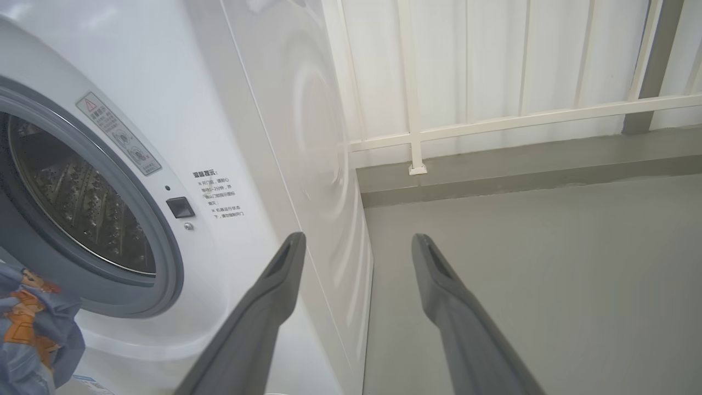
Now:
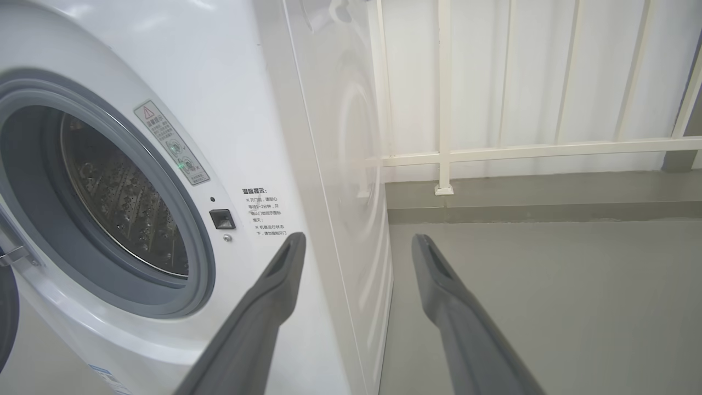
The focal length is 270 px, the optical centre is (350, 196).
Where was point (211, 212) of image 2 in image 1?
[168, 201]
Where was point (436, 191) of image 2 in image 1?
[410, 171]
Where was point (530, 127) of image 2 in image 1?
[495, 101]
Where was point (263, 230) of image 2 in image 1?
[220, 213]
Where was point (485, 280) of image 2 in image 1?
[461, 251]
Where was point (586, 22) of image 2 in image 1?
out of view
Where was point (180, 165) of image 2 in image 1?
[130, 156]
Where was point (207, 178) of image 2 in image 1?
[159, 166]
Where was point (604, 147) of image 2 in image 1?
[566, 115]
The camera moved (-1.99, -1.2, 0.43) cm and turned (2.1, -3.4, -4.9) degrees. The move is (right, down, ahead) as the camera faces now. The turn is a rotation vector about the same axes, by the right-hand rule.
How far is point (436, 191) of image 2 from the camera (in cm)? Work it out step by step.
Same point in image 1: (410, 171)
Lens distortion: small
With the camera's turn undone = (410, 171) rotated by (-2.1, 3.4, 4.9) degrees = (428, 187)
Disparity in x = 428 − 436 = -8 px, too small to triangulate
Depth ≈ 78.8 cm
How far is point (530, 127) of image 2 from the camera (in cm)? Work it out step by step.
Same point in image 1: (495, 101)
Lens distortion: small
With the camera's turn undone = (495, 101) rotated by (-2.1, 3.4, 4.9) degrees = (522, 122)
Disparity in x = 522 − 530 = -8 px, too small to triangulate
Depth ≈ 68.2 cm
